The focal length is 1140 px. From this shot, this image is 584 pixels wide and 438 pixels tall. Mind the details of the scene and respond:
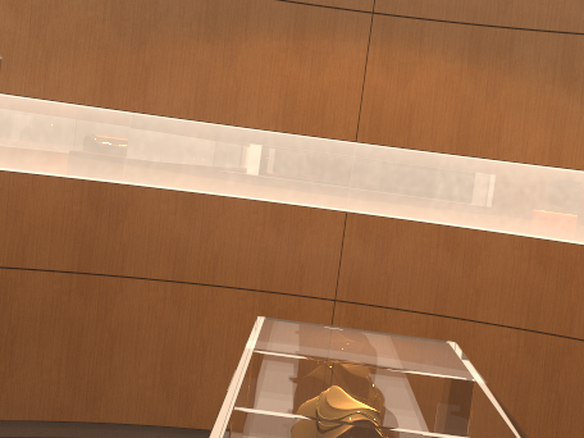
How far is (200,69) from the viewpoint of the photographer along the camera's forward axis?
6397 mm

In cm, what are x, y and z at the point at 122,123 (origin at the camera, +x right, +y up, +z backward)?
(-94, 53, -630)

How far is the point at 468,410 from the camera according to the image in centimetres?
241

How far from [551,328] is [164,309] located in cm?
216

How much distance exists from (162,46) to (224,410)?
4.45 m

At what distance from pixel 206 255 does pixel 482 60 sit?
191 cm

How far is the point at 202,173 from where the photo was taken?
645cm

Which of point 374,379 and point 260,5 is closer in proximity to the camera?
point 374,379

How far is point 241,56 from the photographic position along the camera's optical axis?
644 centimetres

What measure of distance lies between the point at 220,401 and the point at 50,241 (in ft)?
4.41

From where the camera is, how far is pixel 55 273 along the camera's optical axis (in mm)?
6236

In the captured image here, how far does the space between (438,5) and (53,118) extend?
7.37 ft

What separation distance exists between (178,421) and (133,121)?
173 cm

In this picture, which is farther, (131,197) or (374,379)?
(131,197)

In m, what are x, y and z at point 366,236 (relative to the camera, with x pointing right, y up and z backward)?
(0.43, -0.10, -6.52)

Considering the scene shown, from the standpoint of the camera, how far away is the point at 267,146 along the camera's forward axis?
6497 mm

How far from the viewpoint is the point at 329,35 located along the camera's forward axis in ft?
21.3

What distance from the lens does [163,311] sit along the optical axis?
21.2ft

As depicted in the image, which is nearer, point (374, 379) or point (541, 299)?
point (374, 379)

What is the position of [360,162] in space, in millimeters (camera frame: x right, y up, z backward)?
(394, 328, -6515)

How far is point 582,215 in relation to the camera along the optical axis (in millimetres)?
6209
